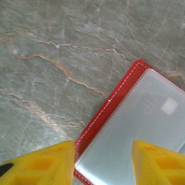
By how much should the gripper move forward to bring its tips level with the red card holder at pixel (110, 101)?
Close to 3 cm.
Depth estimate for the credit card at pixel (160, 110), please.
It's roughly 11 cm from the lens.
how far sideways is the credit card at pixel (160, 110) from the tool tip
For the credit card at pixel (160, 110): 4 cm to the right.
